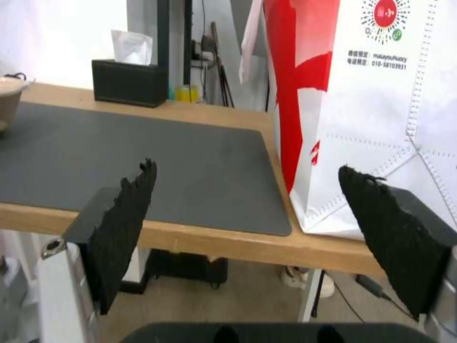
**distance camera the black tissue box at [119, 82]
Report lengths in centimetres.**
~72.8cm

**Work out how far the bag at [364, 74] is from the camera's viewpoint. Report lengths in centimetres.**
~23.0cm

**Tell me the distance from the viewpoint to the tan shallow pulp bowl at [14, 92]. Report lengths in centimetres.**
~41.4cm

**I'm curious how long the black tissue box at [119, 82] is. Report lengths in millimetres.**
~238mm

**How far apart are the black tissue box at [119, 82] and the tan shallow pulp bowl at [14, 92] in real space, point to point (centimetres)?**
~33.2cm

